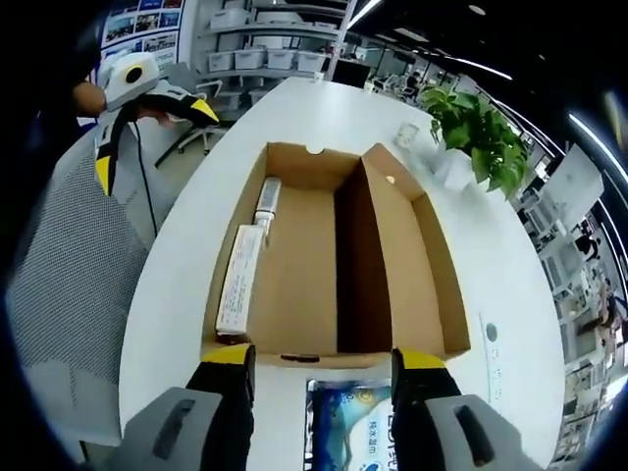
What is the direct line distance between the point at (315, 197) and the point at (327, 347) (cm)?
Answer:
24.5 centimetres
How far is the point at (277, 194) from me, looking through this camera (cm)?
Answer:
30.2 centimetres
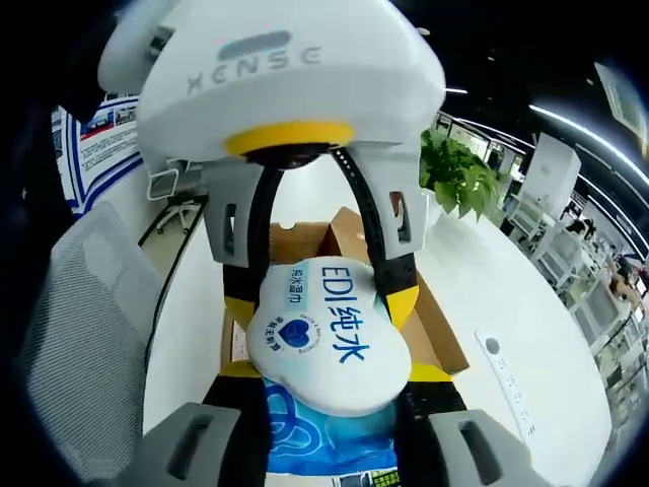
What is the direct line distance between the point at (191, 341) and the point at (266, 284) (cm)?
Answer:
24.6 centimetres
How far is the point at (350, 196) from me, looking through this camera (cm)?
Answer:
72.2 centimetres
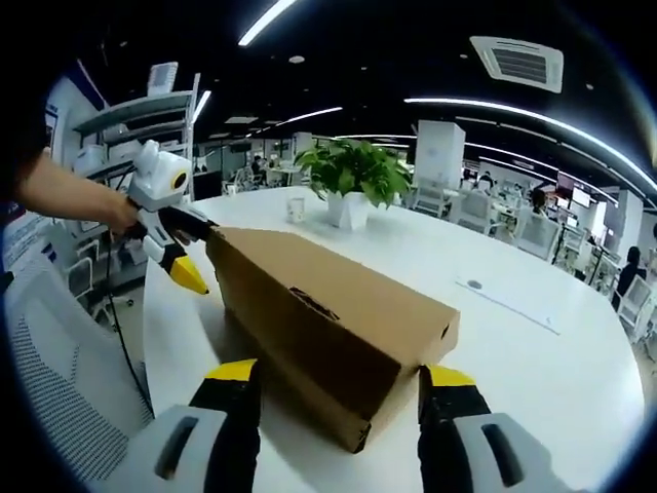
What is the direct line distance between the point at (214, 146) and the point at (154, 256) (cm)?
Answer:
711.3 centimetres
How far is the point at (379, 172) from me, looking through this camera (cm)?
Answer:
61.9 centimetres
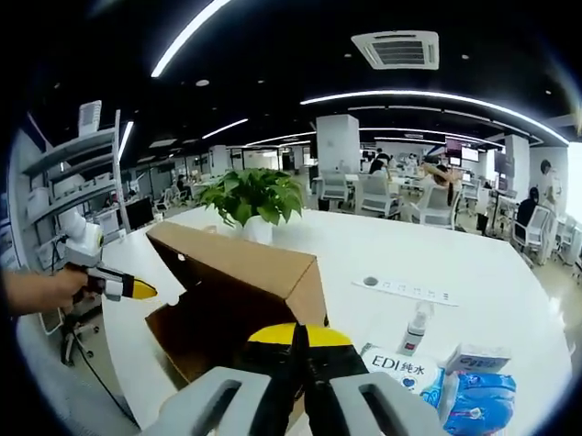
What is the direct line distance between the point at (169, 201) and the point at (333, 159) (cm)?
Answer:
488.3 centimetres
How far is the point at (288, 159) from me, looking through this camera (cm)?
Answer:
573.6 centimetres
